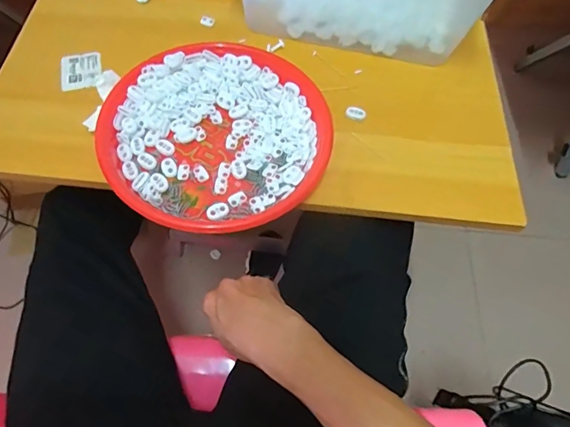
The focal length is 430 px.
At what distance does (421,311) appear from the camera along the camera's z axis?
2.889 feet

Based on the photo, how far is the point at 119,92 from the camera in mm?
443

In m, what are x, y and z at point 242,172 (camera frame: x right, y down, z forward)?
(-0.045, -0.042, 0.438)

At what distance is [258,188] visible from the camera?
1.423 ft

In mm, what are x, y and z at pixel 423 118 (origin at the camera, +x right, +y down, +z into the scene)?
(151, -106, 500)

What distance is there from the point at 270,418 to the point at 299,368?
17.4 cm

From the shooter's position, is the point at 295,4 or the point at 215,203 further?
the point at 295,4

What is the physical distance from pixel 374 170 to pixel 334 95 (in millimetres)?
98

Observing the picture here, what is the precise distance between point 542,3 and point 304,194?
1136mm

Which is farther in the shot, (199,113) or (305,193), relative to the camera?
(199,113)

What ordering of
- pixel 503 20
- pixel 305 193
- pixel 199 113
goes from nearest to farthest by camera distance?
pixel 305 193 < pixel 199 113 < pixel 503 20

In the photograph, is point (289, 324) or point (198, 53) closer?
point (289, 324)

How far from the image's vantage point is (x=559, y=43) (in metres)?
1.04

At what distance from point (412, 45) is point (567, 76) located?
2.215 feet

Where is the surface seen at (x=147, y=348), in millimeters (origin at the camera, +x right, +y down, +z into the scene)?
(-170, 166, 513)

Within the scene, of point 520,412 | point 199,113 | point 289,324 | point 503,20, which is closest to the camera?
point 289,324

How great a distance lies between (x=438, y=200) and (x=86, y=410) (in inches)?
17.15

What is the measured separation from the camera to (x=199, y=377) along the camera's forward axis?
51.2 cm

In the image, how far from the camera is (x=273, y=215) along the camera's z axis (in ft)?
1.32

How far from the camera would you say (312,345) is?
13.46 inches

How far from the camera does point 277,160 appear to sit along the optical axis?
0.45 m

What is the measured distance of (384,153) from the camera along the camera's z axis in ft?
1.58

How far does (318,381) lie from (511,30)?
1266 mm
